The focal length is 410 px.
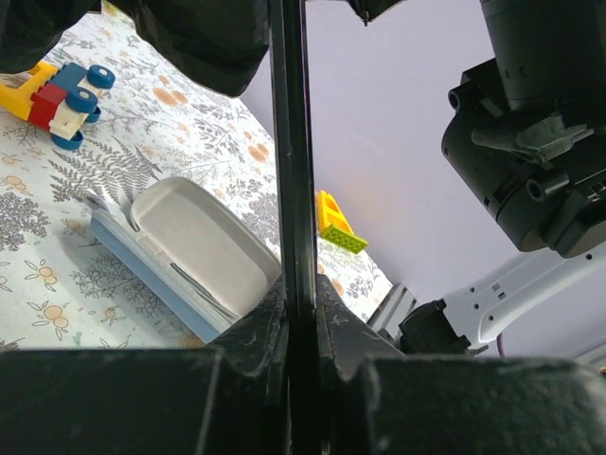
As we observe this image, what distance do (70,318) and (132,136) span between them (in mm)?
278

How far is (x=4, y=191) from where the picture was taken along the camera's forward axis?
34.3 centimetres

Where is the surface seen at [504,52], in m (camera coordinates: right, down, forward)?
(0.066, -0.057, 0.132)

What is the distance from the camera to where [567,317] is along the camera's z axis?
27.92 inches

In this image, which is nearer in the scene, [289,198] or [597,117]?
[289,198]

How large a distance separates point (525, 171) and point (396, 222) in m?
0.646

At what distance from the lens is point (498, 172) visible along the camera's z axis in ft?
0.586

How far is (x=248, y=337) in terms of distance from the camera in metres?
0.087

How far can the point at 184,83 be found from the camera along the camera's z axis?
726 millimetres

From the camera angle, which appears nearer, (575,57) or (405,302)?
(575,57)

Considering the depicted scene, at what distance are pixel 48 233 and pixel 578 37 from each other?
0.380 metres

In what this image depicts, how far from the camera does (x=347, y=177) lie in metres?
0.826

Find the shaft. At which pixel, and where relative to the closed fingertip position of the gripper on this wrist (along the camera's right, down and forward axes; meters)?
[290,142], offset (-0.003, -0.041, -0.051)

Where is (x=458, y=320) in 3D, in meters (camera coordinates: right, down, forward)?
(0.176, 0.105, 0.453)

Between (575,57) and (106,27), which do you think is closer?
(575,57)

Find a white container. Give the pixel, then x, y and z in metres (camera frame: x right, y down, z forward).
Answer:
[191,242], at (-0.120, 0.016, 0.442)

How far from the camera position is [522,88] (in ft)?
0.432

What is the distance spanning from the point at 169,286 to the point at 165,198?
0.470ft

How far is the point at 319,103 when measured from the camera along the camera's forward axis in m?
0.824
